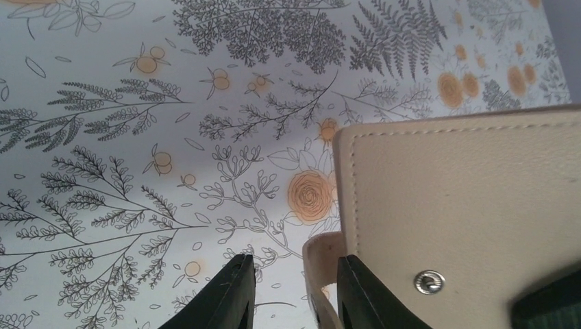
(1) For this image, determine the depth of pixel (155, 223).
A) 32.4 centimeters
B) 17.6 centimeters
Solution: B
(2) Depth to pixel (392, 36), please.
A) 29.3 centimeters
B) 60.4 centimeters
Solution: A
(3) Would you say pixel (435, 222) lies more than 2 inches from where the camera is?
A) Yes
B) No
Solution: A
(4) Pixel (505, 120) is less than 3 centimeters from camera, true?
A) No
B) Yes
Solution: A
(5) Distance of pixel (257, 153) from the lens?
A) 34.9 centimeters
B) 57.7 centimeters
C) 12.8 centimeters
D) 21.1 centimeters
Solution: D
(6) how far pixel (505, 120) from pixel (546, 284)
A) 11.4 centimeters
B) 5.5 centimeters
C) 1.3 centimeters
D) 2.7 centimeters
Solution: B
